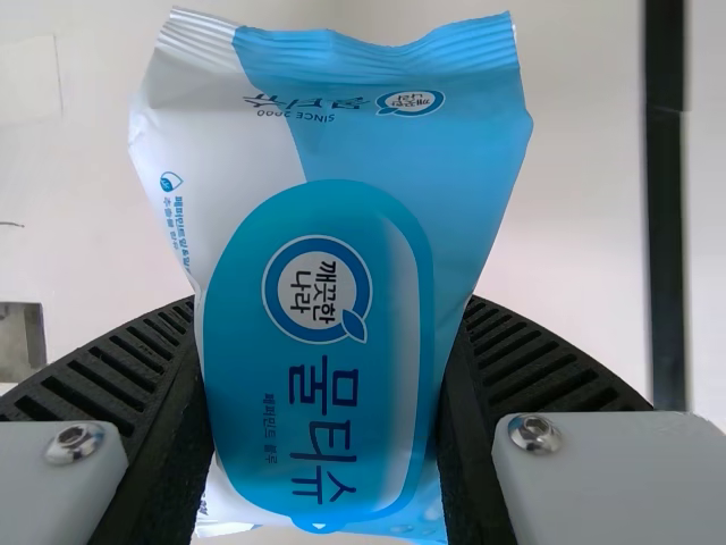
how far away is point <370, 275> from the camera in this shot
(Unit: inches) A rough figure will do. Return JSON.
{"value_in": 3}
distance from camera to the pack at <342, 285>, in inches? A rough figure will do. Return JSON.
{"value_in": 3}
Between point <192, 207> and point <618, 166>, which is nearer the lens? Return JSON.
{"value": "point <192, 207>"}
